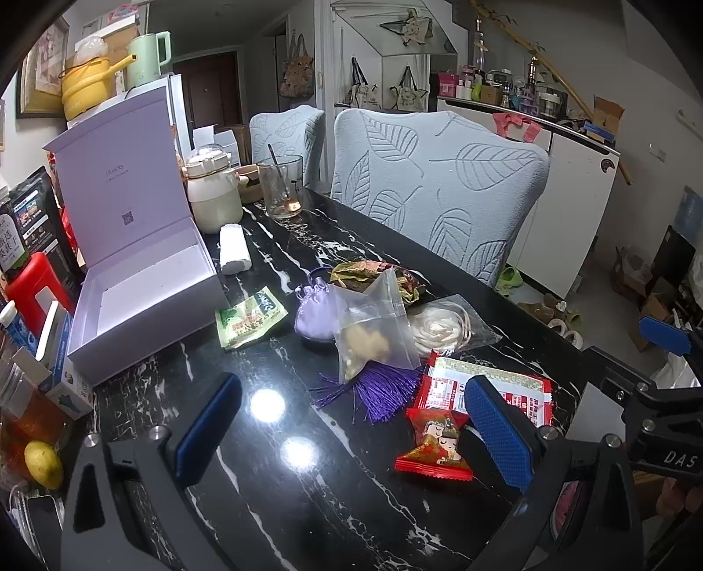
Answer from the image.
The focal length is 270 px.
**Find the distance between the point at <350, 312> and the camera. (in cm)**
about 22.4 cm

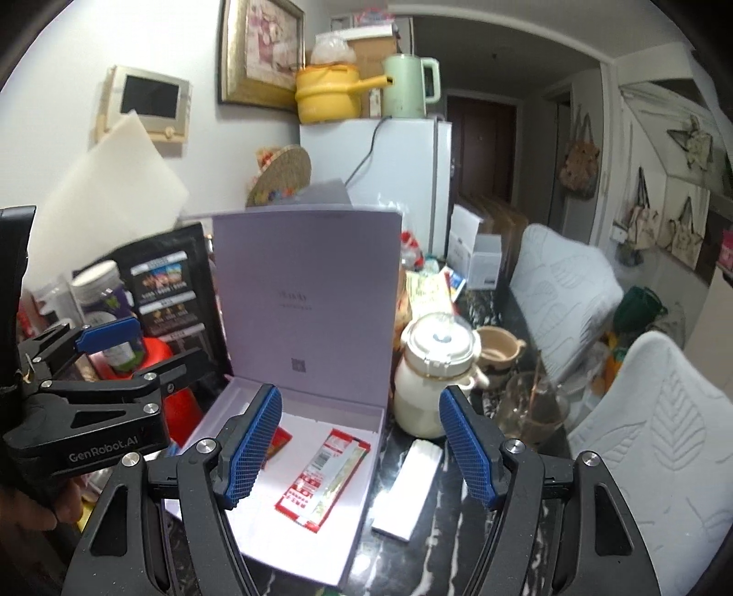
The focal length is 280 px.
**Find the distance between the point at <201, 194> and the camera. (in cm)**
about 55.4 cm

